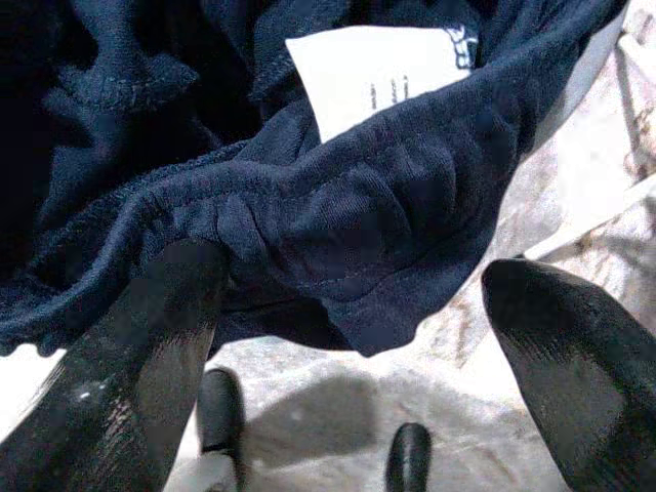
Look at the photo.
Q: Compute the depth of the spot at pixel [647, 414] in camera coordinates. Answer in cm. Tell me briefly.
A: Approximately 5.5cm.
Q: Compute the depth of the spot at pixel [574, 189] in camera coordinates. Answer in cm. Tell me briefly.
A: Approximately 73.8cm.
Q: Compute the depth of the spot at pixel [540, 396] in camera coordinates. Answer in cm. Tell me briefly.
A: Approximately 8.0cm.
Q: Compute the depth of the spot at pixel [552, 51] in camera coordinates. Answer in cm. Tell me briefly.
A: Approximately 10.1cm.
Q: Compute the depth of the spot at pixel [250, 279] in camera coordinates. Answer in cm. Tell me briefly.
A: Approximately 10.7cm.
